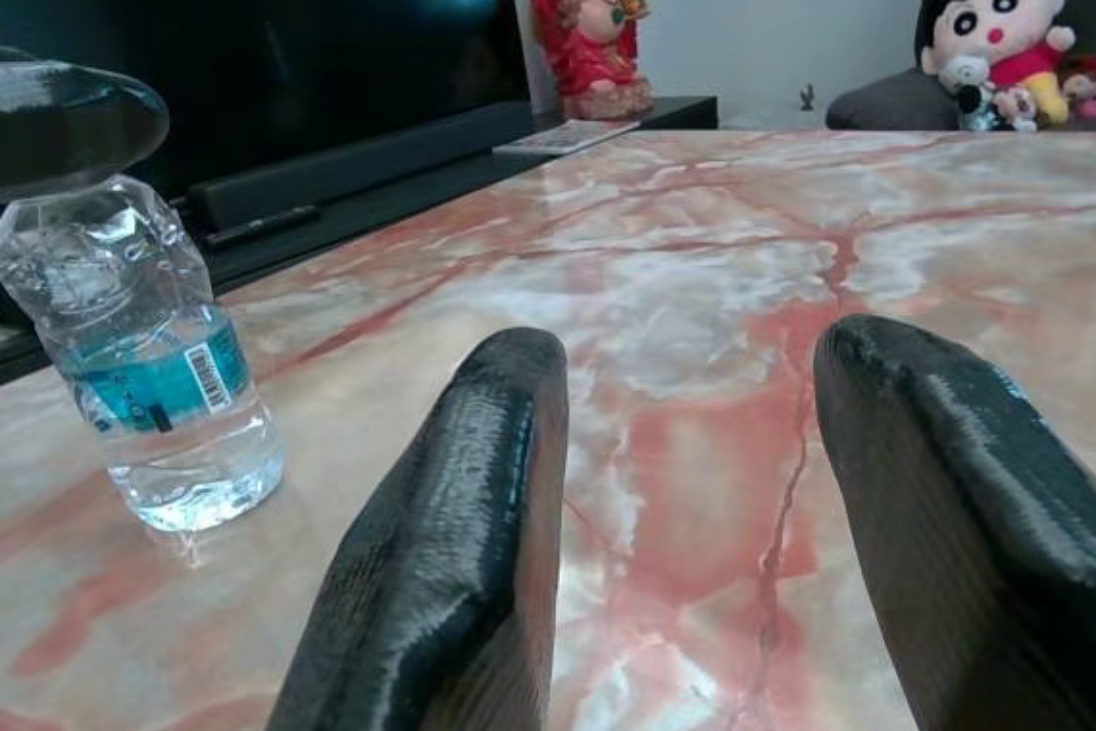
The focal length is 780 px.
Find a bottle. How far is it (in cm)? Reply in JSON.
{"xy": [100, 262], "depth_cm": 21.3}
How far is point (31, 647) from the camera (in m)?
0.221
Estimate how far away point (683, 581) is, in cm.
21.2
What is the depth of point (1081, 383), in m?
0.275
